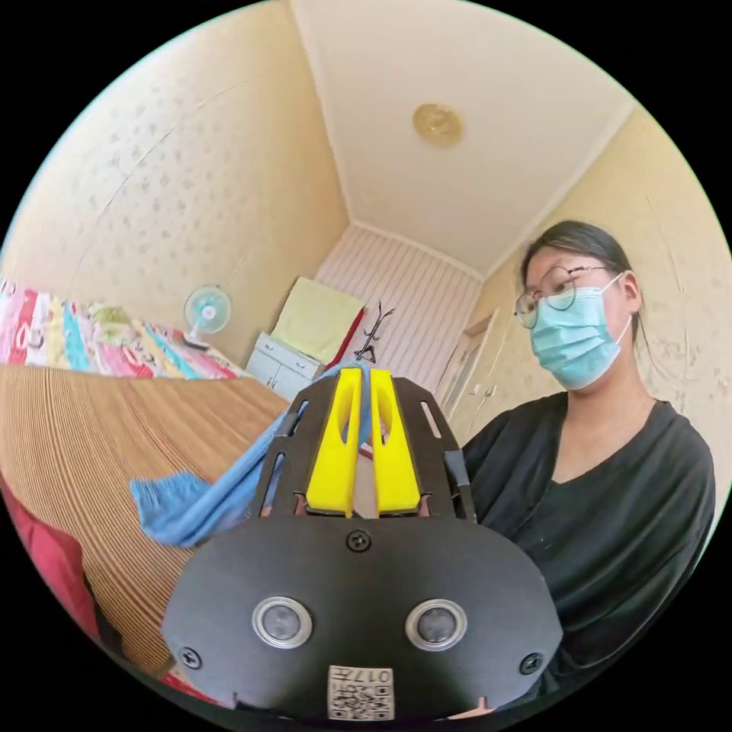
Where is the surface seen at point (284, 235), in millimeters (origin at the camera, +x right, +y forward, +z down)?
(-1080, 2311, -1789)

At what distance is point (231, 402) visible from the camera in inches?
46.26

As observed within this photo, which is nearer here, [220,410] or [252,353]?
[220,410]

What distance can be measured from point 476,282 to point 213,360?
13.147ft

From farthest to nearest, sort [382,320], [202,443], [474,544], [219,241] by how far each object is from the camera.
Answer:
1. [382,320]
2. [219,241]
3. [202,443]
4. [474,544]

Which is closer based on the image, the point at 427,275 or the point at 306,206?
the point at 306,206

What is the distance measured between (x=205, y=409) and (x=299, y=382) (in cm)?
186.8

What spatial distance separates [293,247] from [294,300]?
798 millimetres

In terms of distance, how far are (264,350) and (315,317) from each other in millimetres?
877

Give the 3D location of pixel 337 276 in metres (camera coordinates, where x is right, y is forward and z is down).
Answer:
(-0.516, 3.356, -1.628)

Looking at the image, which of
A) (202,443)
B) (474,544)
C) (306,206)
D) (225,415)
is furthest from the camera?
(306,206)

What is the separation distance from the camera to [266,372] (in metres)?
2.811

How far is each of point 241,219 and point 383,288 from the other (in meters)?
2.318

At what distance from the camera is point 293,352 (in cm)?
281.6

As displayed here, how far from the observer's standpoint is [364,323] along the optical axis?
329.4 centimetres

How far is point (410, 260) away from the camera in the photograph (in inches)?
131.60

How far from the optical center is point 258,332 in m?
2.850

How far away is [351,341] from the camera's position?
330.4cm

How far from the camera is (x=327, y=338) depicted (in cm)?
301.5

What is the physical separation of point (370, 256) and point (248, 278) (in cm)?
207.1

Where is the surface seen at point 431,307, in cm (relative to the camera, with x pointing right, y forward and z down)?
(102.4, 330.3, -107.3)

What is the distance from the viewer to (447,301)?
10.858 feet

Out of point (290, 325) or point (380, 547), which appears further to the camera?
point (290, 325)
